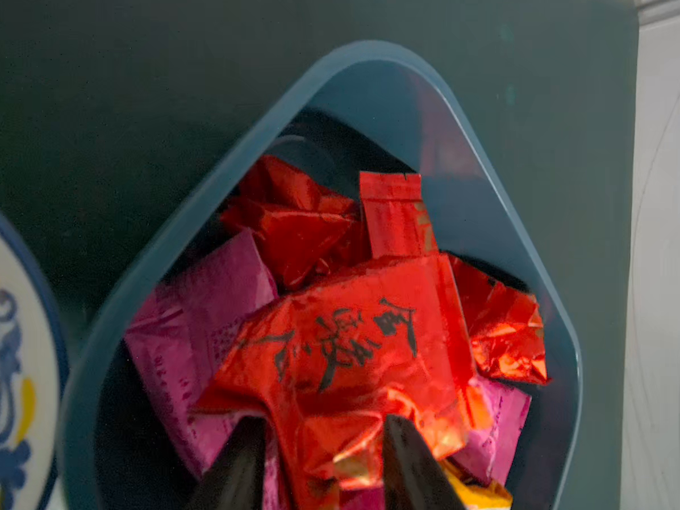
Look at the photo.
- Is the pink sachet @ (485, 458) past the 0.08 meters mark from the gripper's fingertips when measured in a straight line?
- Yes
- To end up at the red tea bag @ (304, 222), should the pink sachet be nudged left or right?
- Left
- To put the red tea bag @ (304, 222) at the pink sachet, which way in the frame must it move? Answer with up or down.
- Down
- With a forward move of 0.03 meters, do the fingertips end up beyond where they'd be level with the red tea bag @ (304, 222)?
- No
